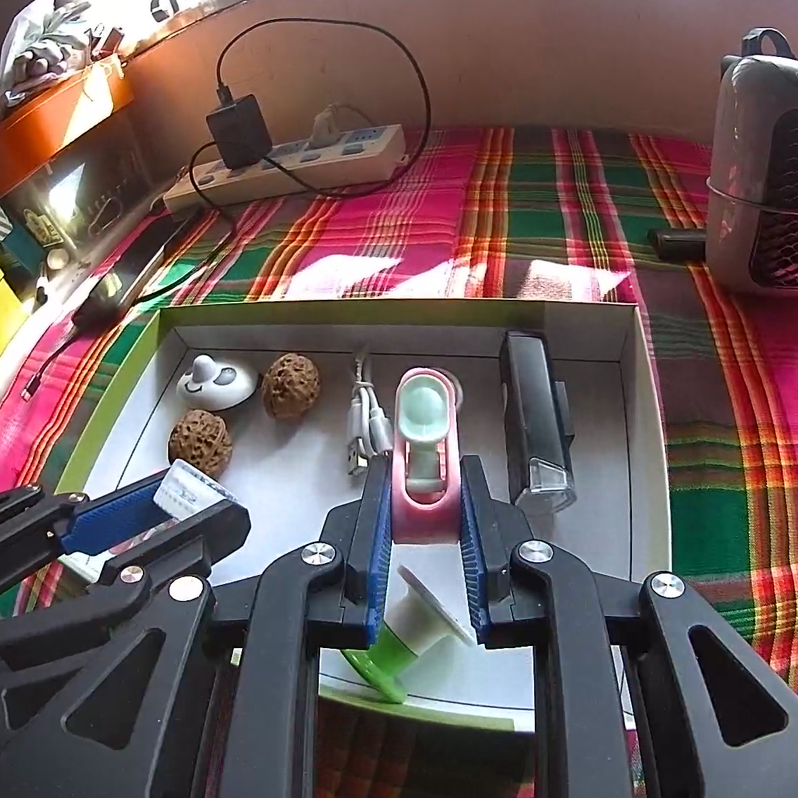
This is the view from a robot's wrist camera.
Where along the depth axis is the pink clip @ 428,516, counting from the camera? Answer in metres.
0.105 m
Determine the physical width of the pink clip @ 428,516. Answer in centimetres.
1.8 cm
